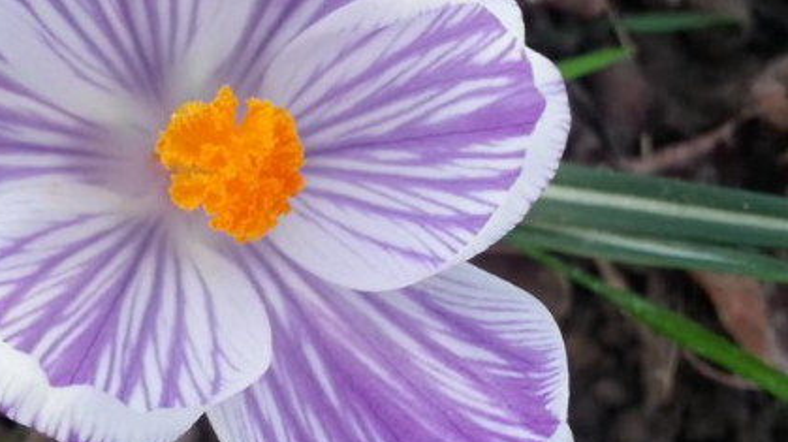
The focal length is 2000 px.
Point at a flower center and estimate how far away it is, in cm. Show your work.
Position in the image: (234, 162)
Endpoints: (173, 113), (288, 209)
Size in pixels = √((288 − 173)² + (209 − 113)²) = 150 px
Actual size ≈ 1.4 cm
Depth = focal length × actual size / size in pixels = 2000 × 1.4 / 150 = 18.7 cm
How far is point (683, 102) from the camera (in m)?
0.28
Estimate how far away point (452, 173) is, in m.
0.17
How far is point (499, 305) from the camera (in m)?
0.18
